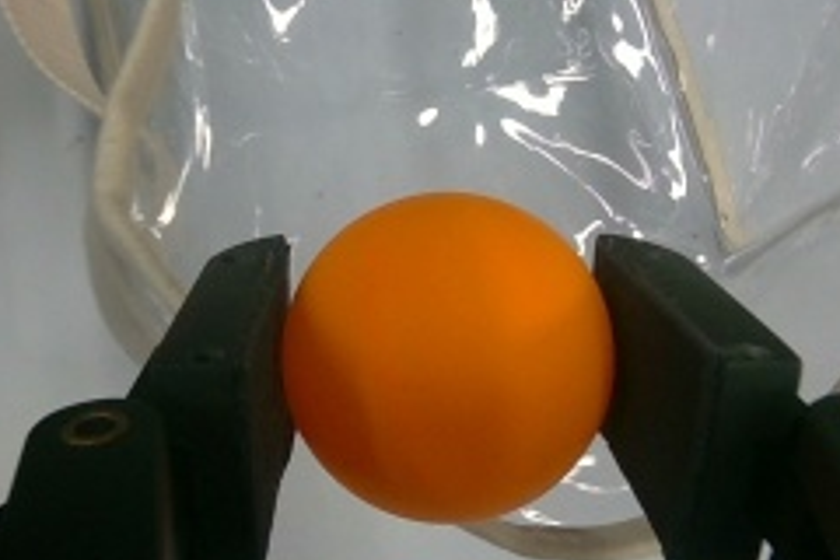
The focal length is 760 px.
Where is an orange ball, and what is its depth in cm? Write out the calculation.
Pixel: (446, 351)
Opposite edges: (285, 357), (610, 357)
Apparent size = 610 - 285 = 325 px
Real size: about 4.0 cm
Distance = focal length * real size / apparent size = 760 * 4.0 / 325 = 9.4 cm
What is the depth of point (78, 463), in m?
0.068
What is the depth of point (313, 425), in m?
0.093
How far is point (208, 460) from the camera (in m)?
0.078
